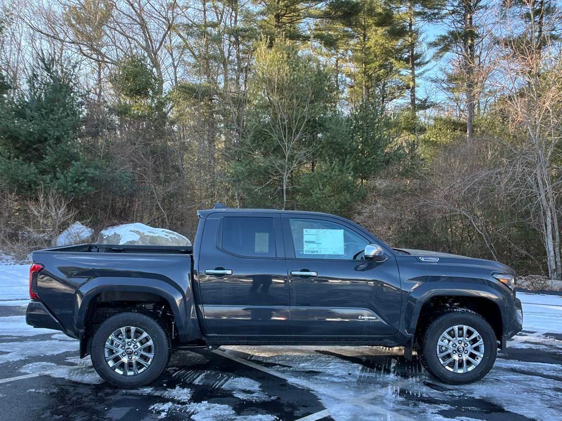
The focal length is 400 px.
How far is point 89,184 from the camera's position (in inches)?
681

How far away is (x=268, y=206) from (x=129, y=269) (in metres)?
12.0

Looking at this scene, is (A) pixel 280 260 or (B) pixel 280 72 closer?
(A) pixel 280 260

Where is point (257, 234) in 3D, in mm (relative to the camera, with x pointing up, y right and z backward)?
(-271, -271, -4586)

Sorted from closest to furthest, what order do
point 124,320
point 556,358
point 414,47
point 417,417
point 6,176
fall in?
1. point 417,417
2. point 124,320
3. point 556,358
4. point 6,176
5. point 414,47

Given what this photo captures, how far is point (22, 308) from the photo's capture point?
7781 mm

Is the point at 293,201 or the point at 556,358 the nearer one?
the point at 556,358

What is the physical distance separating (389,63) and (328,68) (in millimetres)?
11244

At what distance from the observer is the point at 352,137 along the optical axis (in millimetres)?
15789

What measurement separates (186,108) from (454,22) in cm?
1499

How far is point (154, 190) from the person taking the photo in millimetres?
19734

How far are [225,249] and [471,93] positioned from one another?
32.9ft

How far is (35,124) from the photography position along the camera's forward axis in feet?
52.2

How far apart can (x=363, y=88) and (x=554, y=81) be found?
51.7ft

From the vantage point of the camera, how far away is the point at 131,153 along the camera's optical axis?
64.3 feet

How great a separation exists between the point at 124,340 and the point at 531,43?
11824 millimetres

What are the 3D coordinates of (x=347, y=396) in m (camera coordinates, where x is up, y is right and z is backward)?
(-1.87, 0.67, -4.05)

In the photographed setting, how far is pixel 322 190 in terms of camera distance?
14570mm

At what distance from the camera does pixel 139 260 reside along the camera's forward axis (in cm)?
434

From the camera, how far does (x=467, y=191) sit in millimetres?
11352

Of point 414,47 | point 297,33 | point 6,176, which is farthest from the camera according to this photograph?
point 414,47

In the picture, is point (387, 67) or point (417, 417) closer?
point (417, 417)

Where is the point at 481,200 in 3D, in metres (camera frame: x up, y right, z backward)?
(0.29, 5.71, -11.52)
